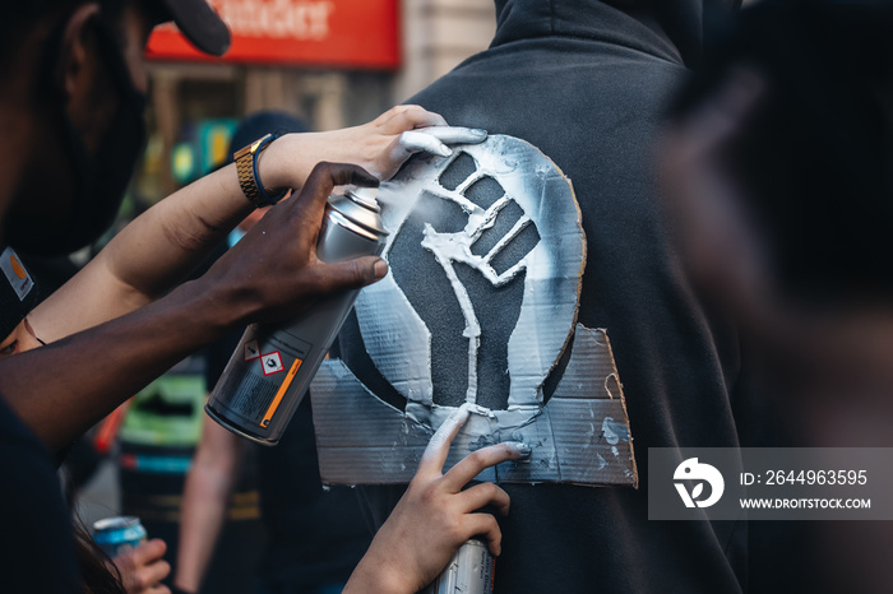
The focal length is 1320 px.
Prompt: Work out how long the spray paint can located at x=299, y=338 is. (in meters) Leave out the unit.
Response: 0.207

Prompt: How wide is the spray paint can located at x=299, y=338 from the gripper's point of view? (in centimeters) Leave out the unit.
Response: 6.0

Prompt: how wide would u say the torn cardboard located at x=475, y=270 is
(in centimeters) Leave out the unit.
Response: 26.9

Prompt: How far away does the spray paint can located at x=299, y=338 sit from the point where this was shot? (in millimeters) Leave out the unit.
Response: 970

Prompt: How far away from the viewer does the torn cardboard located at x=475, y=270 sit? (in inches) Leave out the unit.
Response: 40.9

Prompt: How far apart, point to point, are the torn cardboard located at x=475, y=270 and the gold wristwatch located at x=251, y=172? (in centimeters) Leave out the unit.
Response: 21.7

